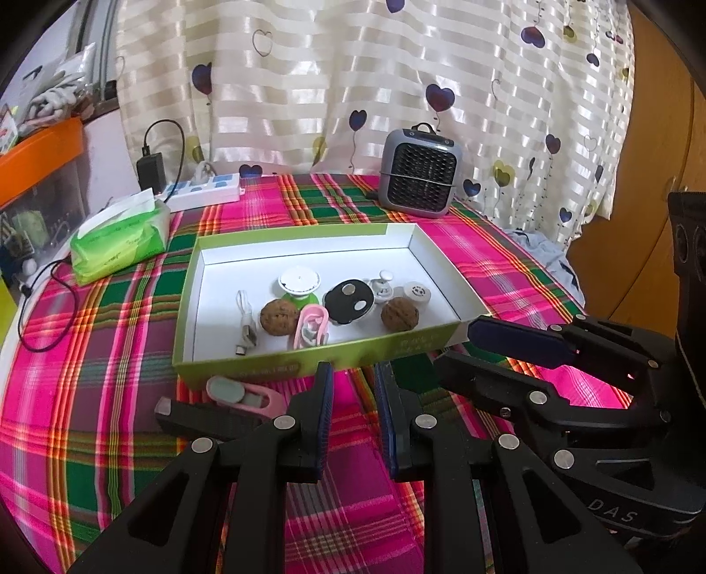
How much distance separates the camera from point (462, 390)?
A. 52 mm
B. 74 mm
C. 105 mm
C.
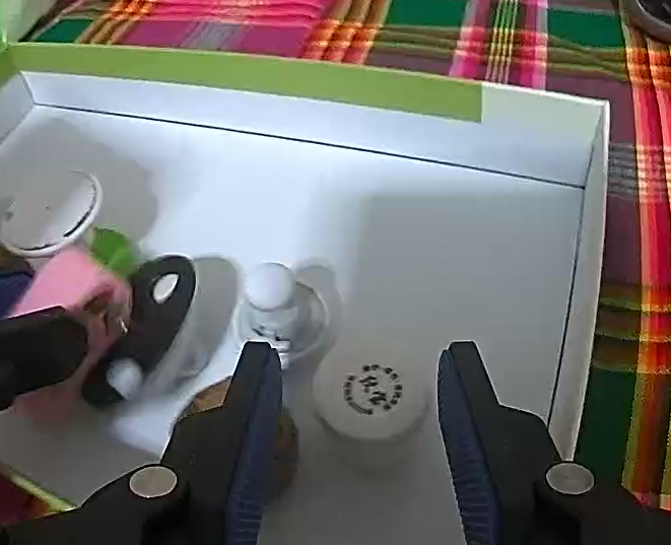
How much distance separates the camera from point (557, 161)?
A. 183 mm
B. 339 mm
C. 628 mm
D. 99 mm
A.
